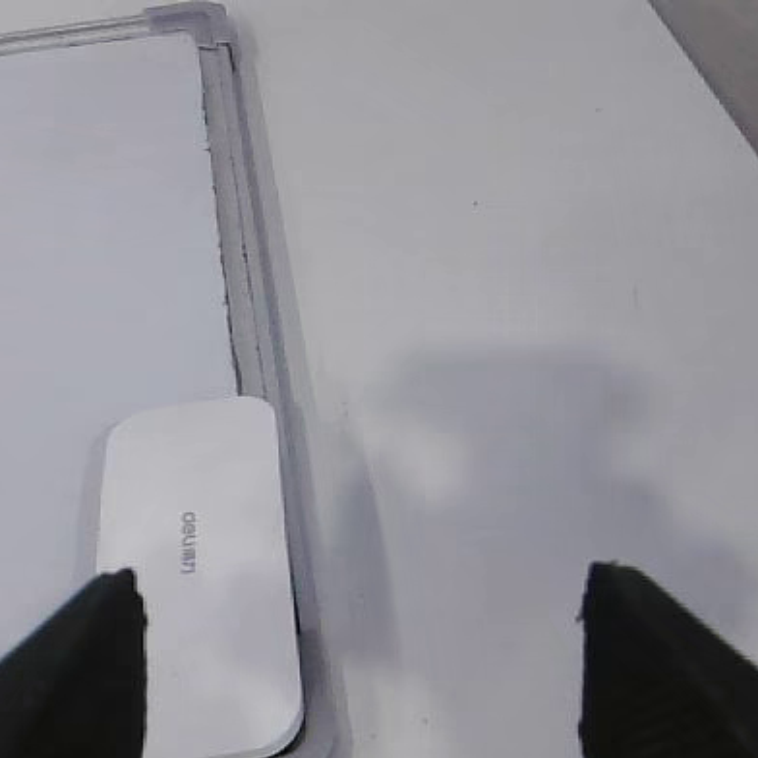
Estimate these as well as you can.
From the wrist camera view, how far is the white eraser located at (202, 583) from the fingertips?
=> Straight-line range from the fingertips to the white eraser located at (202, 583): 0.185 metres.
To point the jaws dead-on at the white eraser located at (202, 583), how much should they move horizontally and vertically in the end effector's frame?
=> In gripper coordinates, pointing the fingers straight at the white eraser located at (202, 583) calls for a shift of 0.047 metres to the left and 0.094 metres down.
